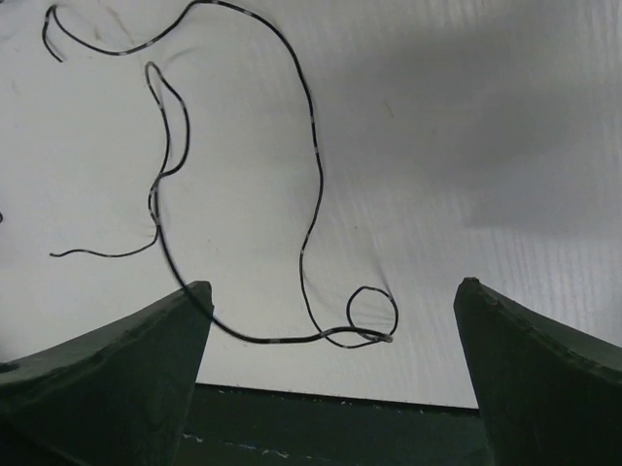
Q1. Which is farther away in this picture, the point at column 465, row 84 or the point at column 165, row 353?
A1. point at column 465, row 84

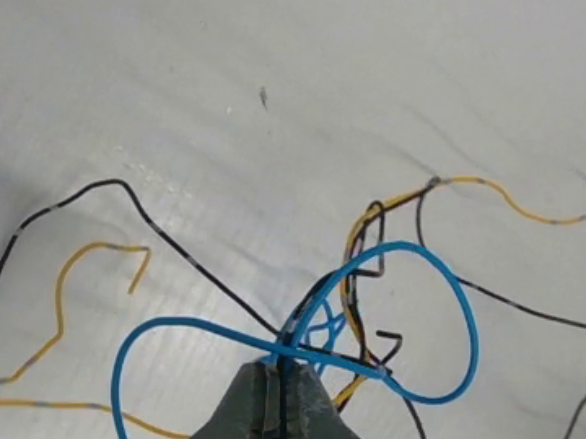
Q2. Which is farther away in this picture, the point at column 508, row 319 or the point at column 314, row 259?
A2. point at column 508, row 319

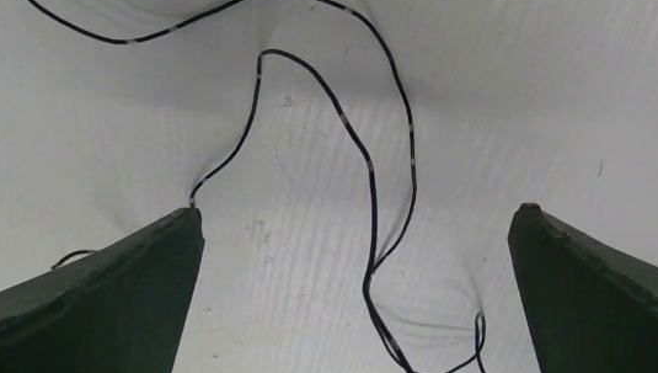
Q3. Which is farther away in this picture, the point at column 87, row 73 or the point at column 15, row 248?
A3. point at column 15, row 248

